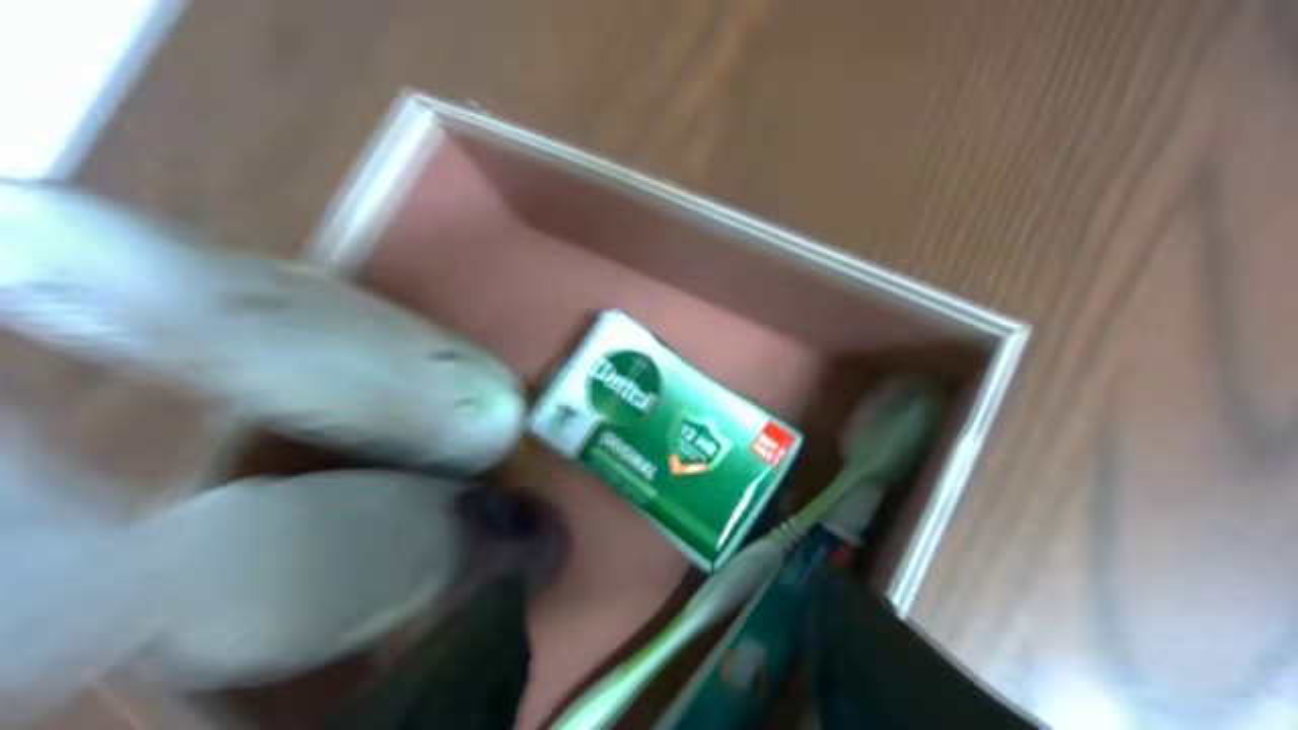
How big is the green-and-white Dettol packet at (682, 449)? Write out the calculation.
Actual size ≈ 8.7 cm
Opposite edges: (566, 365), (761, 507)
Size in the image = √((761 - 566)² + (507 - 365)²) = 241 px
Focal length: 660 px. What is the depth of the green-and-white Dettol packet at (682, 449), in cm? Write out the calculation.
Distance from the camera = focal length × actual size / size in the image = 660 × 8.7 / 241 = 23.8 cm
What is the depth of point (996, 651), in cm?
22.0
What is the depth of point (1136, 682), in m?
0.210
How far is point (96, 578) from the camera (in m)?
0.117
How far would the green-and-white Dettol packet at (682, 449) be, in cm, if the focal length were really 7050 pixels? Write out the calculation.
Distance from the camera = focal length × actual size / size in the image = 7050 × 8.7 / 241 = 254.5 cm
